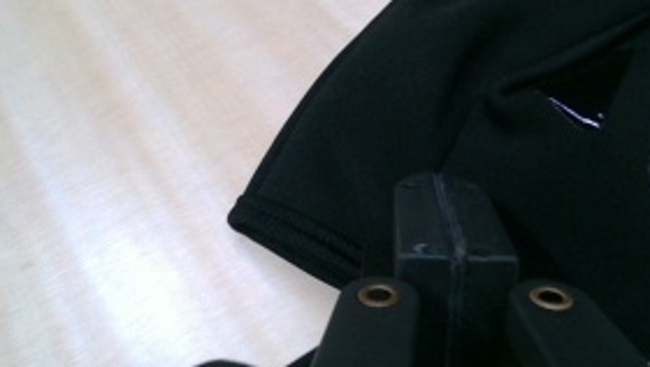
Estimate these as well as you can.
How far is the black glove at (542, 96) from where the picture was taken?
about 10.6 cm

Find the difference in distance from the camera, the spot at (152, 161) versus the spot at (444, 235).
about 6.7 cm

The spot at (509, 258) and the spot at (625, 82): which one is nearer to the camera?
the spot at (509, 258)

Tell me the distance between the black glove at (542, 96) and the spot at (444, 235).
about 4.9 cm

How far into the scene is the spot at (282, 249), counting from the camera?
about 10.6 cm

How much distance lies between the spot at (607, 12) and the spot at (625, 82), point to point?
about 2.1 cm

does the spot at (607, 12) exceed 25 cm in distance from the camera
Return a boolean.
false

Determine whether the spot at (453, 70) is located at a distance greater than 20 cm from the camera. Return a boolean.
false

